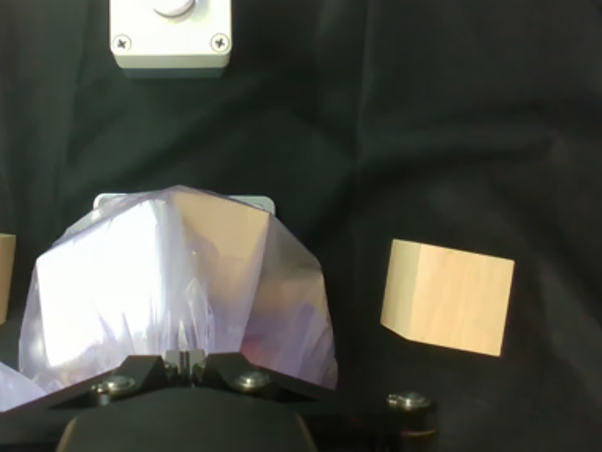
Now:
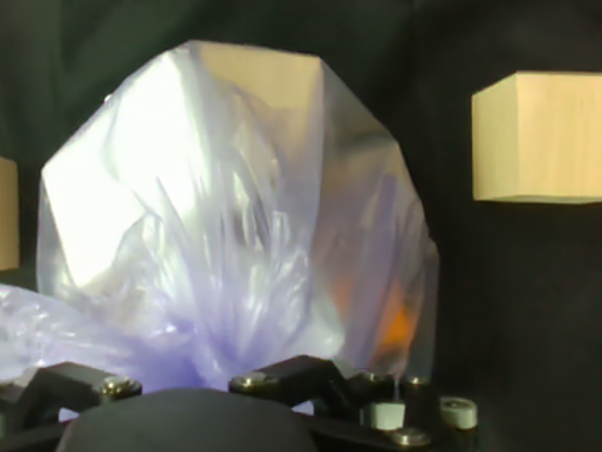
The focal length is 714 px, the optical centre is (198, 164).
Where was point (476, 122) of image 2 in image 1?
[391, 264]
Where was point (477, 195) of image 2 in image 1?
[383, 322]
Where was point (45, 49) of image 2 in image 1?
[54, 147]
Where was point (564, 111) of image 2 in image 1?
[453, 280]
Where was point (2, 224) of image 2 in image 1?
out of view
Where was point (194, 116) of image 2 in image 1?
[159, 263]
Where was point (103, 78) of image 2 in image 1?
[98, 179]
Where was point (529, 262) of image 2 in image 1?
[415, 383]
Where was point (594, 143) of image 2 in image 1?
[472, 309]
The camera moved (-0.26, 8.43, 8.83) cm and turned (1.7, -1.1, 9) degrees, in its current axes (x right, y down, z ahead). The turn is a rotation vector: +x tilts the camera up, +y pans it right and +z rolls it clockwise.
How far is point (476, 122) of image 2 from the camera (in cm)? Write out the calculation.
Match in image 1: (391, 264)
Lens distortion: small
With the camera's turn undone = (391, 264) rotated by (-1.7, 1.1, -9) degrees = (422, 253)
Shift in y = 253 - 122 = 131 px
Pixels from centre = 253 - 164 = 89 px
Depth = (focal length * move down - pixels from centre * move ahead) / shift = (714 * 8.43 - 89 * 8.83) / 131 = (6019.02 - 785.87) / 131 = 5233.15 / 131 = 39.9 cm
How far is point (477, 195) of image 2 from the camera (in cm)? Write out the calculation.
Match in image 1: (383, 322)
Lens distortion: small
With the camera's turn undone = (383, 322) rotated by (-1.7, 1.1, -9) degrees = (423, 313)
Shift in y = 313 - 195 = 118 px
Pixels from centre = 313 - 164 = 149 px
Depth = (focal length * move down - pixels from centre * move ahead) / shift = (714 * 8.43 - 149 * 8.83) / 118 = (6019.02 - 1315.67) / 118 = 4703.35 / 118 = 39.9 cm
